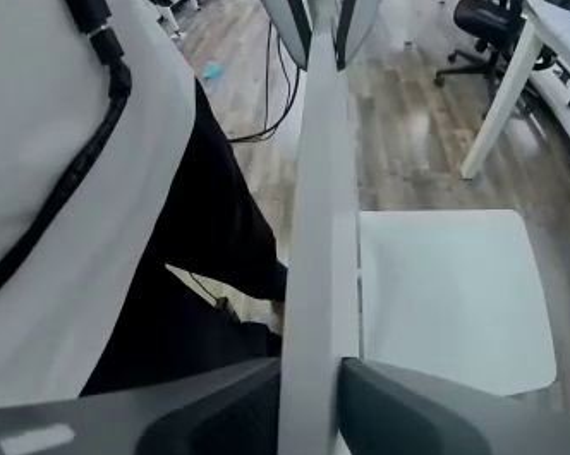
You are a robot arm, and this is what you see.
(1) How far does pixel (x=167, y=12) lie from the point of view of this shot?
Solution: 256.7 centimetres
